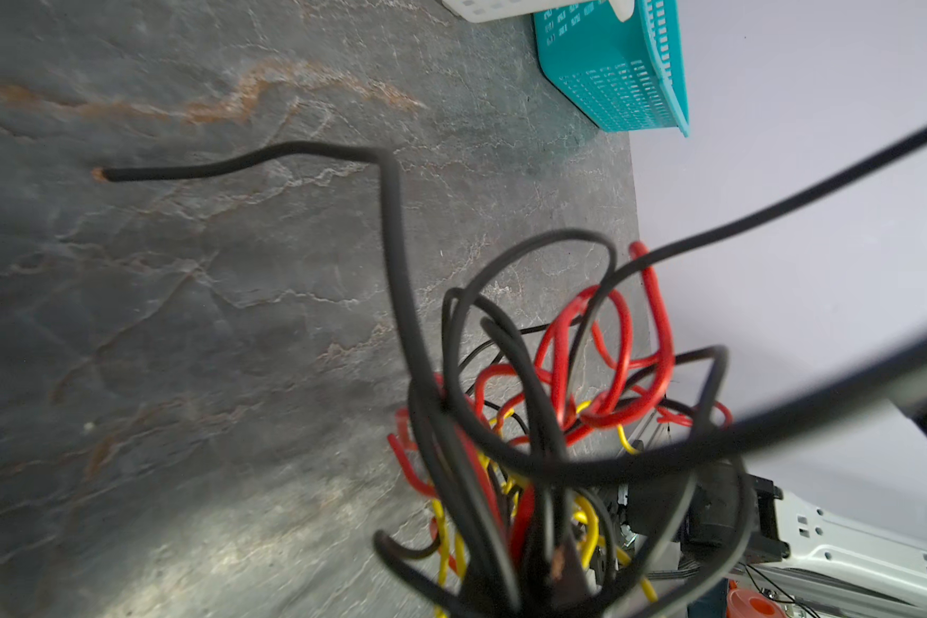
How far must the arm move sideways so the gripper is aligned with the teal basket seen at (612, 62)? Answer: Best guess: 0.089 m to the right.
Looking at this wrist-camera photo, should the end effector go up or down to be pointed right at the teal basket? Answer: Should be up.
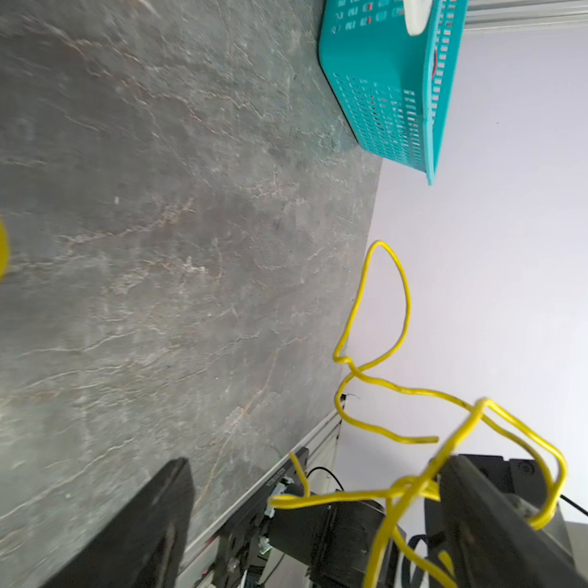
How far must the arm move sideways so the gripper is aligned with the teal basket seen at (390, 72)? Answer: Best guess: 0.068 m to the right.
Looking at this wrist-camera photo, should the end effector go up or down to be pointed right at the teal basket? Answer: Should be up.
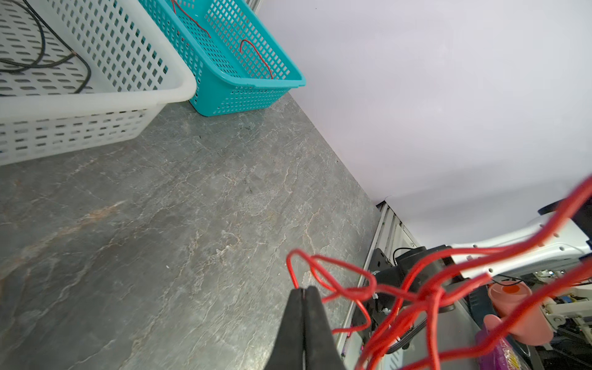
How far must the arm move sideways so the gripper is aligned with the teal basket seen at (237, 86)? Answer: Best guess: 0.088 m to the left.
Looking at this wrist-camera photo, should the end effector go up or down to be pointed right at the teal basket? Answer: Should be up.
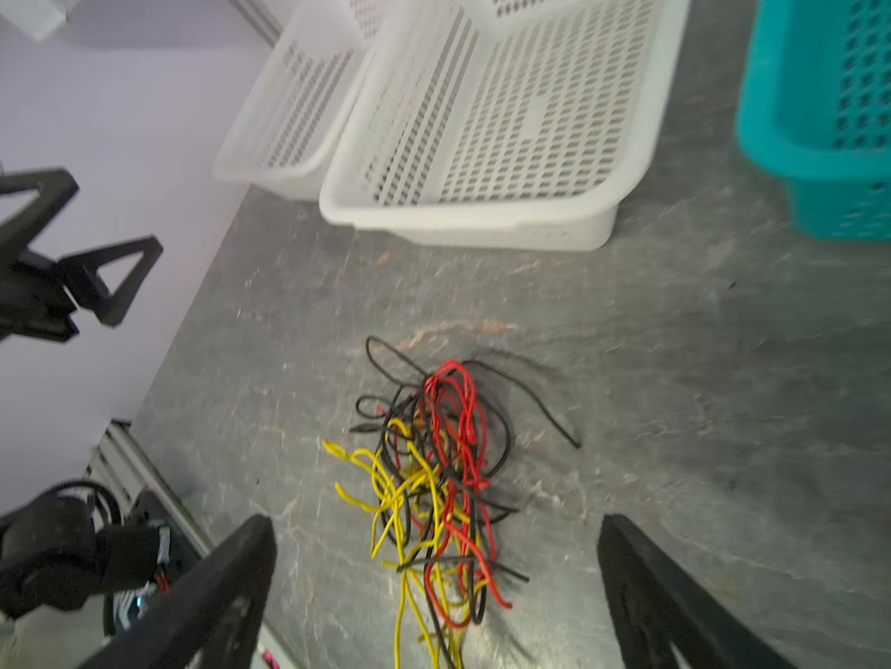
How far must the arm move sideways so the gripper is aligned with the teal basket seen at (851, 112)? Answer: Best guess: 0.265 m to the right.
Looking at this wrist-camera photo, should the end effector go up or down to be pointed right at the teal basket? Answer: Should be up.
